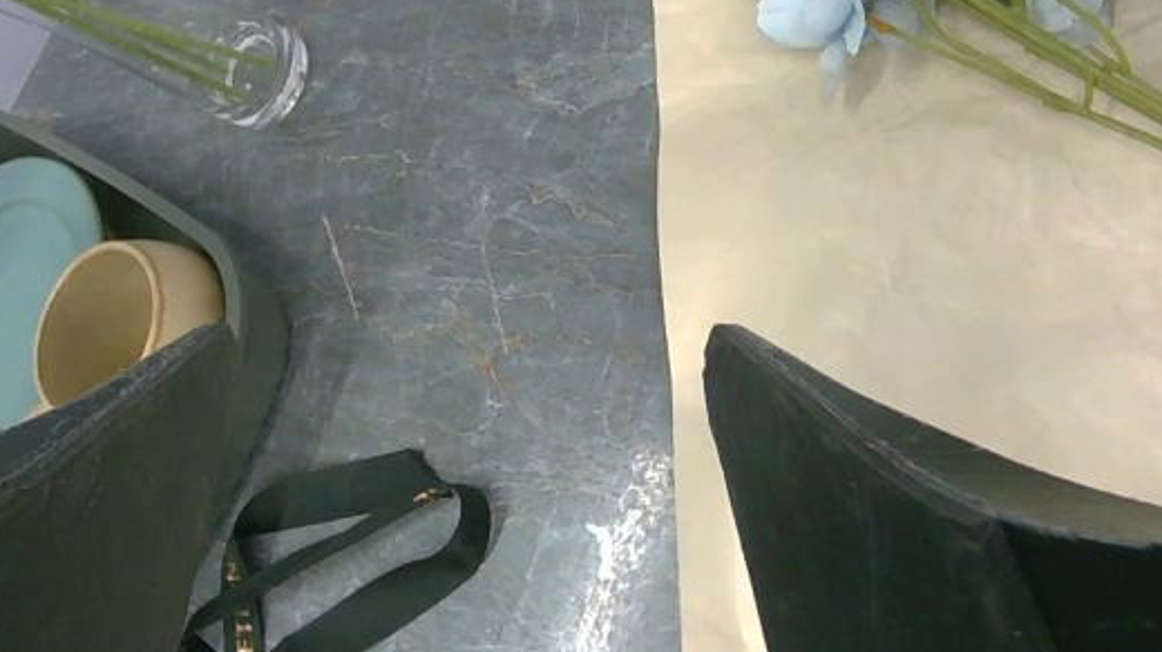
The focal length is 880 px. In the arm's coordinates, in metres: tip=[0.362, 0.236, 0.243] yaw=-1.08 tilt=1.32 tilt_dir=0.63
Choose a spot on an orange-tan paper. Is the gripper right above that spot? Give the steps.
Orange-tan paper: pixel (973, 255)
Spot straight below the gripper: (752, 489)
Gap right in the picture ≈ 0.092 m
Gap up in the picture ≈ 0.078 m
Picture right, in the arm's axes = (cos(yaw), sin(yaw)) = (cos(-1.08), sin(-1.08)) = (0.471, -0.882)
Picture up, in the arm's axes = (-sin(yaw), cos(yaw)) = (0.882, 0.471)
Move = gap right * picture right + gap up * picture up = 0.092 * (0.471, -0.882) + 0.078 * (0.882, 0.471) = (0.112, -0.044) m
Target = tip + move = (0.362, 0.236) + (0.112, -0.044) = (0.474, 0.192) m
Distance to move = sqrt(0.112^2 + (-0.044)^2) = 0.120 m
Lined up (within 0.02 m)? 0.120 >= 0.02, so no
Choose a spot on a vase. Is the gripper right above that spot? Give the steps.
Vase: pixel (224, 59)
Spot straight below the gripper: (752, 489)
Gap right in the picture ≈ -0.260 m
Gap up in the picture ≈ 0.254 m
Picture right, in the arm's axes = (cos(yaw), sin(yaw)) = (cos(-1.08), sin(-1.08)) = (0.471, -0.882)
Picture up, in the arm's axes = (-sin(yaw), cos(yaw)) = (0.882, 0.471)
Move = gap right * picture right + gap up * picture up = -0.260 * (0.471, -0.882) + 0.254 * (0.882, 0.471) = (0.102, 0.349) m
Target = tip + move = (0.362, 0.236) + (0.102, 0.349) = (0.464, 0.585) m
Distance to move = sqrt(0.102^2 + 0.349^2) = 0.364 m
Lined up (within 0.02 m)? 0.364 >= 0.02, so no
